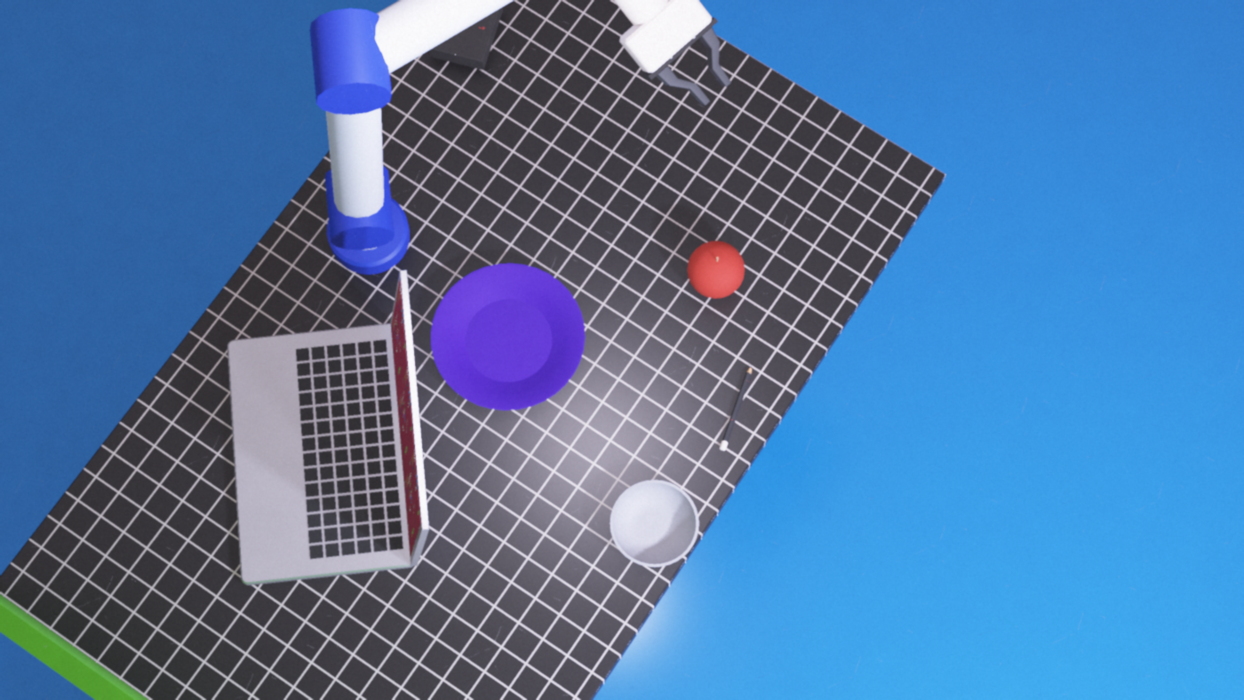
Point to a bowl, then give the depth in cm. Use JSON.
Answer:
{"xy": [654, 523], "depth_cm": 250.8}

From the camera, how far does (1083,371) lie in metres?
3.27

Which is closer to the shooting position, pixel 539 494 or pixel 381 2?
pixel 539 494

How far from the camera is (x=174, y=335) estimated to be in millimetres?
3288

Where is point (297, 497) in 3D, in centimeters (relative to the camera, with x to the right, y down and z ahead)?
(-38.9, 17.6, 251.0)

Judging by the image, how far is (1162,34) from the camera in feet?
11.28

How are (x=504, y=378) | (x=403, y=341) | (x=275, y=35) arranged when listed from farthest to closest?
(x=275, y=35) > (x=504, y=378) > (x=403, y=341)

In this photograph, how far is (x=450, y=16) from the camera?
216.4 cm

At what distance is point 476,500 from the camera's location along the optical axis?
2.52 meters

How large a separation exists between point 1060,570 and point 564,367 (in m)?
1.01

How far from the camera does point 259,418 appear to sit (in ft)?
8.33

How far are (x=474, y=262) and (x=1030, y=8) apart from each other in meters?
1.28

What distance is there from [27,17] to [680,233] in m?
1.40

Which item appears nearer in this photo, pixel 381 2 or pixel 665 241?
pixel 665 241

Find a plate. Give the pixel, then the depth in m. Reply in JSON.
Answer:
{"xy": [507, 337], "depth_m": 2.578}

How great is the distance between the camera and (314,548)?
2491 mm

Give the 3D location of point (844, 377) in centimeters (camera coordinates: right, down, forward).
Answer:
(34.7, 4.2, 326.5)

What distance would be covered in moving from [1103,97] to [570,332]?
4.104 feet

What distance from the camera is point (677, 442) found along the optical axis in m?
2.54
